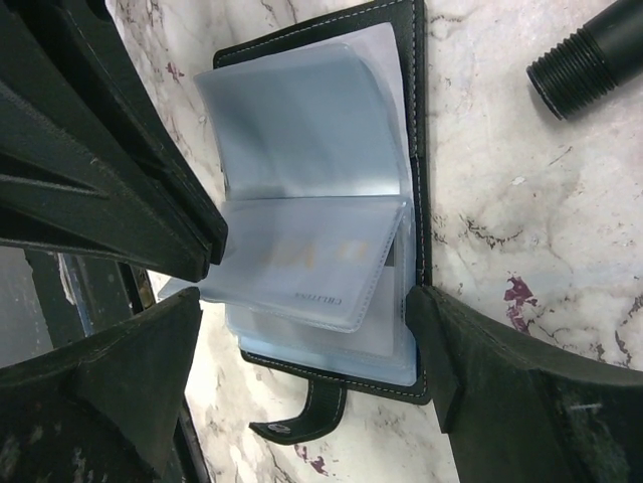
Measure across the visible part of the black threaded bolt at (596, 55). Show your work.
Real span ≈ 1.8 cm
Endpoints: (578, 30), (618, 85)
Span in pixels = √((618 − 578)² + (85 − 30)²) = 68 px
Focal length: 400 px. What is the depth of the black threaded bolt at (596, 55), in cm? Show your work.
Depth = focal length × real span ÷ span in pixels = 400 × 1.8 ÷ 68 = 10.6 cm
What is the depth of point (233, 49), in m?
0.185
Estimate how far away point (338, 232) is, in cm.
14.8
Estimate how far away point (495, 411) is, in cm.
8.2
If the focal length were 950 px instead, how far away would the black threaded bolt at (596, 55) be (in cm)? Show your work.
Depth = focal length × real span ÷ span in pixels = 950 × 1.8 ÷ 68 = 25.1 cm
